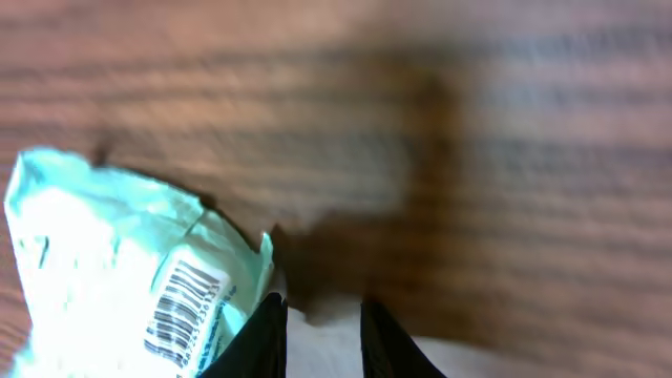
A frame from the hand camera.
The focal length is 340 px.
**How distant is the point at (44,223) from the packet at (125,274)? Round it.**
3cm

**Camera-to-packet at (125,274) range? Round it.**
9cm

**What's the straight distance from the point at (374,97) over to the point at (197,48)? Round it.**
5cm

